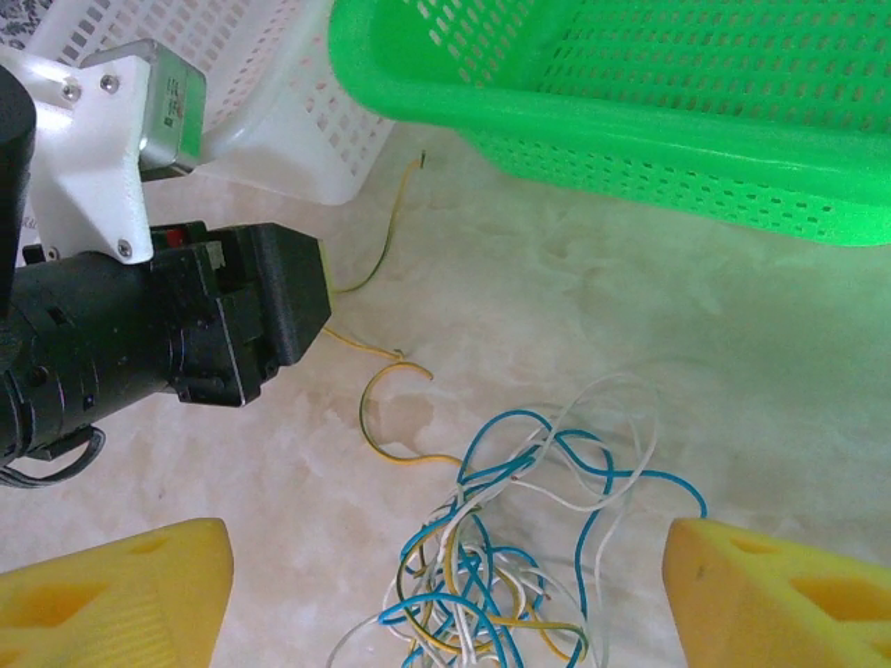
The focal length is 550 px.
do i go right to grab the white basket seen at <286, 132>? no
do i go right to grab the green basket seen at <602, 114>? yes
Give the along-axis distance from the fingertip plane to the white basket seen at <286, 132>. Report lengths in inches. 7.7
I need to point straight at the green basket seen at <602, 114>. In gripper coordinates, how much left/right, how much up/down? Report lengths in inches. 1.7 right, 2.5 up
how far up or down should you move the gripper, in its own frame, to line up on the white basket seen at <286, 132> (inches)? 1.9 up
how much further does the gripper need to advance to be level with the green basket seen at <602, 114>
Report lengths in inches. 3.7
